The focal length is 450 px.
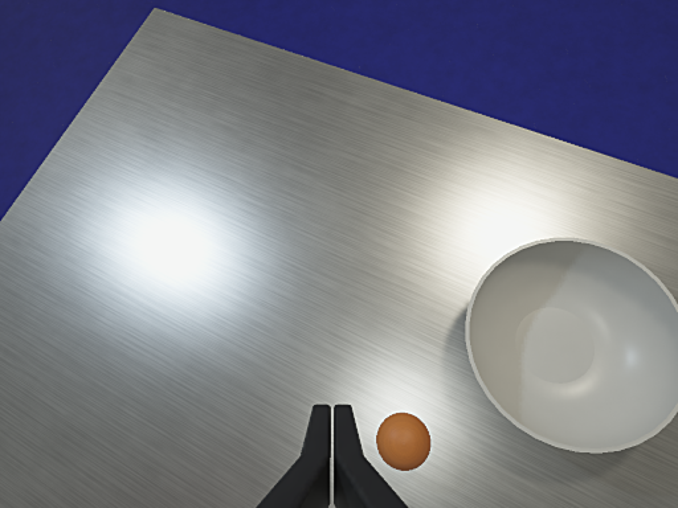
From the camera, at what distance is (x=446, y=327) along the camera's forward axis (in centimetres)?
39.7

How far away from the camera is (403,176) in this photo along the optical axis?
17.61 inches

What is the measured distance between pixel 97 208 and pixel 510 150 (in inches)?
17.06

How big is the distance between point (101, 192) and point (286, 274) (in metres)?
0.232

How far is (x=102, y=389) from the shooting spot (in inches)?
16.50

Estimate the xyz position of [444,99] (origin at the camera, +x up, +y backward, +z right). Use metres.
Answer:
(0.514, -1.495, 0.351)

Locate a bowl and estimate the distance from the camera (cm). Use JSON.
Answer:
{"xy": [576, 344], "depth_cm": 37.5}

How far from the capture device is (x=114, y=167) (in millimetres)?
495

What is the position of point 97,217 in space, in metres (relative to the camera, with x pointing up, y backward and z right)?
(0.039, -0.478, -0.257)

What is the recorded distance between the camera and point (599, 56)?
1.472m

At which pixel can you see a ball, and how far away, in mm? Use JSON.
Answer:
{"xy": [403, 441], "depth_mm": 334}

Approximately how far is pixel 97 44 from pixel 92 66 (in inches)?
4.25

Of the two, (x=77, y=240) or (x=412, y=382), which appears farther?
(x=77, y=240)

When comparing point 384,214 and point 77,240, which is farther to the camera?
point 77,240

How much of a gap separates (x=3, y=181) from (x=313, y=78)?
1635 mm

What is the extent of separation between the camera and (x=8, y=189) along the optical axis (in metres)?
1.608

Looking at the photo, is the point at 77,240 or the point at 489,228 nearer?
the point at 489,228

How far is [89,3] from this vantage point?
184.8cm

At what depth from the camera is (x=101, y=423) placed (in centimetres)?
40.9
